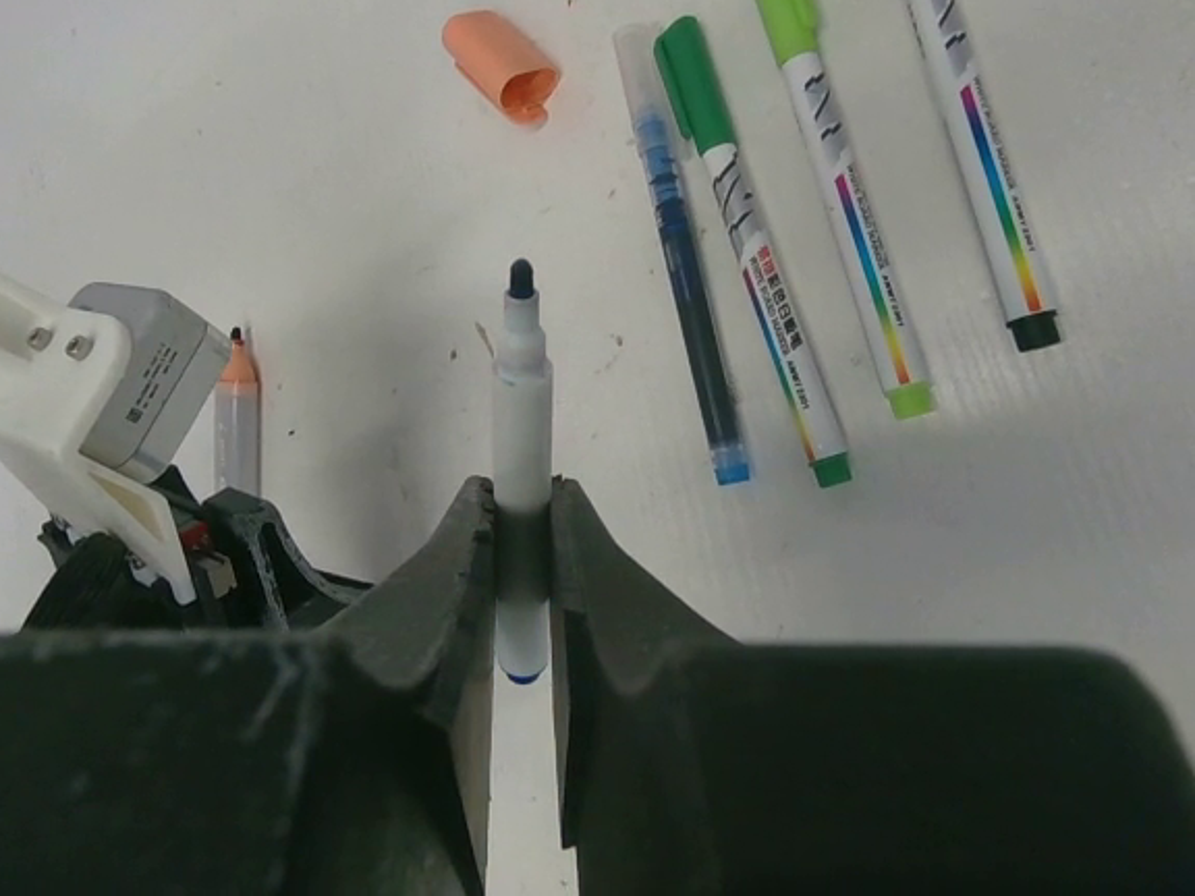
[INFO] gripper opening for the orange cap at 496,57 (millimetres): 24
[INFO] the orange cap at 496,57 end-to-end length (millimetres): 42
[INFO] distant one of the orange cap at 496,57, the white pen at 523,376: orange cap
